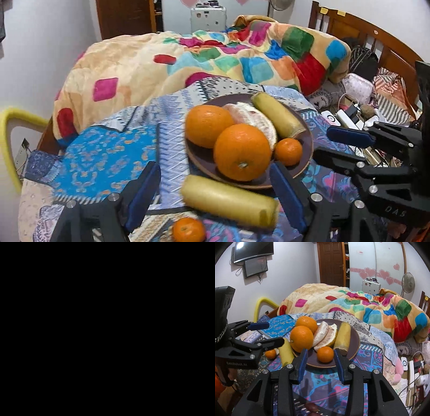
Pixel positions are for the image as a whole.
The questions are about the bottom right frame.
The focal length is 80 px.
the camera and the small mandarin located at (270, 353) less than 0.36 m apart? yes
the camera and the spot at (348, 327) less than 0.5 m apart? yes
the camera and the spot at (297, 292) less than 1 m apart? yes
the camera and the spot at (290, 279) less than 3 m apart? yes
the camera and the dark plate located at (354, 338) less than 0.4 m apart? yes
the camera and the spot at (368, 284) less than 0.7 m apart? no
